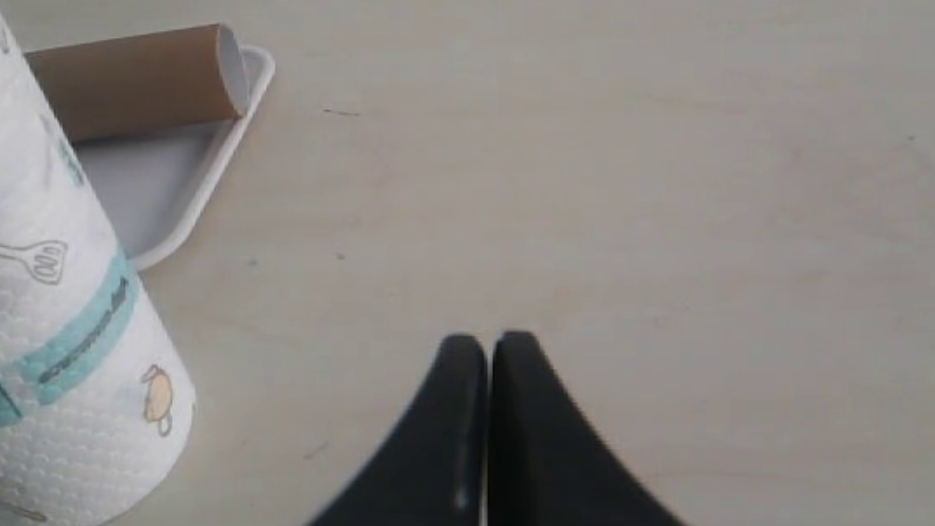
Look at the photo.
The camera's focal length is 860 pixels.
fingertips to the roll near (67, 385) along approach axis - 116 mm
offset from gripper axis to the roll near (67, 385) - 124 mm to the left and 78 mm down
